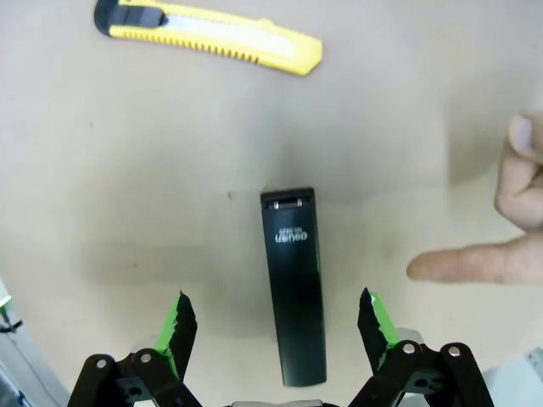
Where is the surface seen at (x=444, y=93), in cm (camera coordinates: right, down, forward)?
(10.8, -7.4, 16.3)

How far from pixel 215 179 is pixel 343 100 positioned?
9.0 centimetres

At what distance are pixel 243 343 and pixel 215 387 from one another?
0.068 m

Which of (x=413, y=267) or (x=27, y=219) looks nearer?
(x=413, y=267)

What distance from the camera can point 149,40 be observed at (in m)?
0.153

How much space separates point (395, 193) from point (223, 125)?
11.4 centimetres

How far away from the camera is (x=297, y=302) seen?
16.5cm

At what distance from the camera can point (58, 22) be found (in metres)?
0.151

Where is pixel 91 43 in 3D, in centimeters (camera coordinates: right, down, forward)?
(-12.0, -11.1, 15.8)

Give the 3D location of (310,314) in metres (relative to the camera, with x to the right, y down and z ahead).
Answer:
(0.022, 0.059, 0.167)

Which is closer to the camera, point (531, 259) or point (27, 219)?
point (531, 259)

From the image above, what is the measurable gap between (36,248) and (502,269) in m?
0.315

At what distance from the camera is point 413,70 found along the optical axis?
0.160 metres

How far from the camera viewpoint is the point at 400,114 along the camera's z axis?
16.9cm

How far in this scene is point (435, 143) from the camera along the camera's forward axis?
0.173 metres

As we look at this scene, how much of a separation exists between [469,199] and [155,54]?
0.744ft

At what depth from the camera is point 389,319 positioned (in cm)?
11.0

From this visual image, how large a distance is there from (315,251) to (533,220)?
111 mm

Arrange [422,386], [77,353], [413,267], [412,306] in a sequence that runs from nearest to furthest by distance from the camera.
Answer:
[422,386] → [413,267] → [412,306] → [77,353]

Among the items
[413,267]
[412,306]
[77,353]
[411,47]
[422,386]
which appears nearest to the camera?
[422,386]

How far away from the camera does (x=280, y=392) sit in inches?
9.65

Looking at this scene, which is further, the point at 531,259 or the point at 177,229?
the point at 177,229

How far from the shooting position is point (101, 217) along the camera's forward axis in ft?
0.643
